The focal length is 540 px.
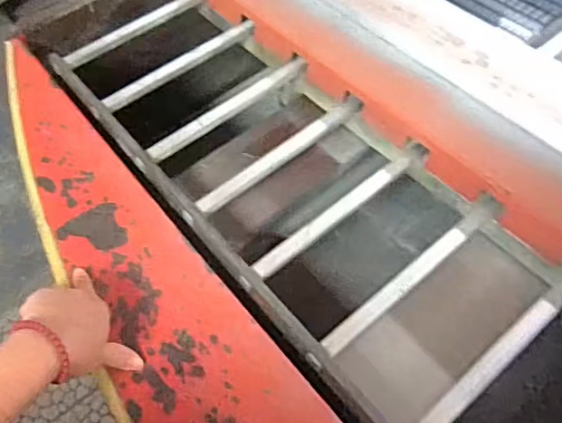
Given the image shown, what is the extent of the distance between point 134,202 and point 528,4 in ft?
2.254

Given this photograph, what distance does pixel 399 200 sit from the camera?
0.846 metres

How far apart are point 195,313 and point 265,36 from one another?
445 mm

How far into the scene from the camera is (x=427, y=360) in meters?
0.653

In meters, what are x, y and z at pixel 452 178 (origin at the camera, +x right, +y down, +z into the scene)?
(0.194, -0.046, 0.713)

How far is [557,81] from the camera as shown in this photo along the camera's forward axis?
0.749 meters

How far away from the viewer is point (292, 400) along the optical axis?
1.805 ft

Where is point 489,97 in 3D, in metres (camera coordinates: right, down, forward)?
(0.240, -0.143, 0.708)

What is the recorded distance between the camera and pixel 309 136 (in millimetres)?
722

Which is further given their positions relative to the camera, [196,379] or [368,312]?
[368,312]

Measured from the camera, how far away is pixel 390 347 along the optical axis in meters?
0.652

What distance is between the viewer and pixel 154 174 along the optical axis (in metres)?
0.659

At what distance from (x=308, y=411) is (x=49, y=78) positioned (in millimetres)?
532

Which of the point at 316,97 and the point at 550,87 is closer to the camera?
the point at 550,87

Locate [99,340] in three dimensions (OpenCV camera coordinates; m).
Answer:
(-0.164, 0.114, 0.482)

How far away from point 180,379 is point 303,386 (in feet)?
0.379

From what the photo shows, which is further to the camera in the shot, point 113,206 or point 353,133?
point 353,133

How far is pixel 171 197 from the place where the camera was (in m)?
0.649

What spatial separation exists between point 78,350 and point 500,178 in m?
0.492

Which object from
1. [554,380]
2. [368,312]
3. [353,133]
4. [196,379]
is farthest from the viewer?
[353,133]

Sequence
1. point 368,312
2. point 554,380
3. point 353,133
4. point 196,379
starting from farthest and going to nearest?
point 353,133 > point 554,380 > point 368,312 > point 196,379

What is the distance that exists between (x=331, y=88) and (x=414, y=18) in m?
0.142

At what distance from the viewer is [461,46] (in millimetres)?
743
